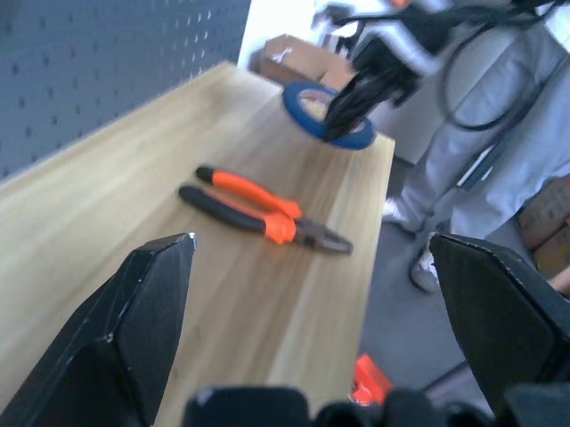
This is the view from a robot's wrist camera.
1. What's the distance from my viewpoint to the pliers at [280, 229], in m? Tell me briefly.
From where the picture was taken, the pliers at [280, 229] is about 0.297 m away.
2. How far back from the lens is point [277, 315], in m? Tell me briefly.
The camera is separated from point [277, 315] by 0.255 m.
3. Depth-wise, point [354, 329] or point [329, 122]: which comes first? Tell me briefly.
Comparing point [354, 329] and point [329, 122], the smaller distance from the camera belongs to point [354, 329].
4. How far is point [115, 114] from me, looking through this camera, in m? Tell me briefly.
From the lens, point [115, 114] is about 0.356 m away.
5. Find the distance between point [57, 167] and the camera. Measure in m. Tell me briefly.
From where the picture was taken, point [57, 167] is about 0.291 m away.
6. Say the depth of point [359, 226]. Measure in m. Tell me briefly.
Point [359, 226] lies at roughly 0.356 m from the camera.
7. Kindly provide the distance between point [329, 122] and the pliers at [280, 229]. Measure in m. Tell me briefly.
Going straight from point [329, 122] to the pliers at [280, 229] covers 0.119 m.
